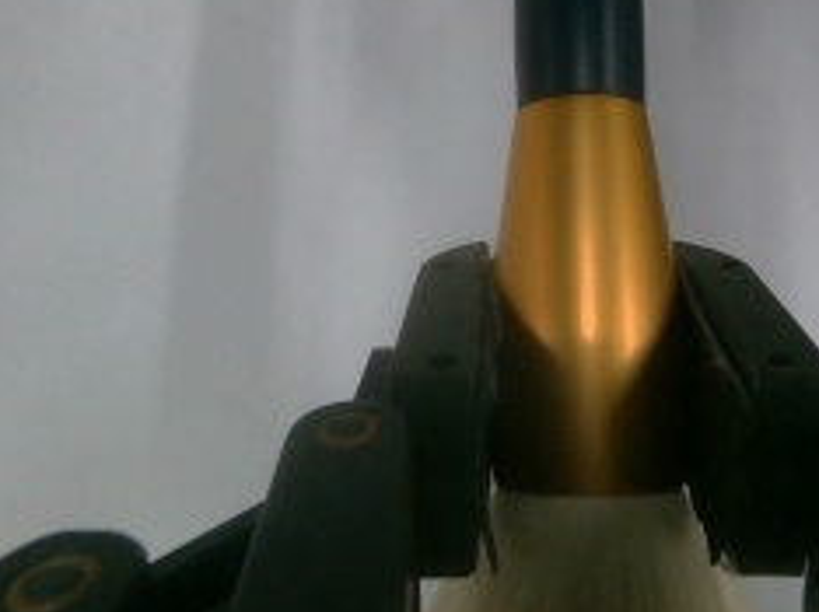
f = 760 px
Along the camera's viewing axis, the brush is 0.071 m out.
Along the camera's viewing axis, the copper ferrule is 0.078 m out.
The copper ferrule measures 0.018 m across.
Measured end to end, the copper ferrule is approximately 0.041 m.
